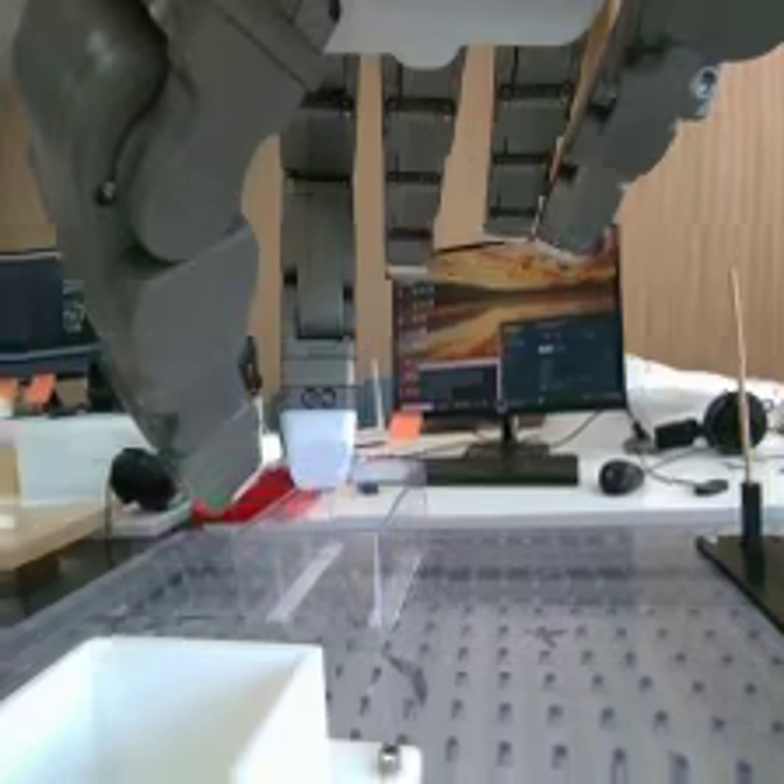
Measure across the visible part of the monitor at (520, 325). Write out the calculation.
Actual size: about 51.1 cm
Edges: (396, 332), (620, 320)
Apparent size = sqrt((620 - 396)^2 + (332 - 320)^2) = 224 px
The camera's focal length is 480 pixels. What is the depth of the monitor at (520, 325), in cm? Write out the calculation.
Distance from the camera = focal length * actual size / apparent size = 480 * 51.1 / 224 = 109.5 cm
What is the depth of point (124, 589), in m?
0.419
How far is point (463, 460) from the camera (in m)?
1.065
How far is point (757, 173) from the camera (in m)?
2.256
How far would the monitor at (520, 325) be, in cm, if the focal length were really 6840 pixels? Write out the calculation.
Distance from the camera = focal length * actual size / apparent size = 6840 * 51.1 / 224 = 1560.4 cm
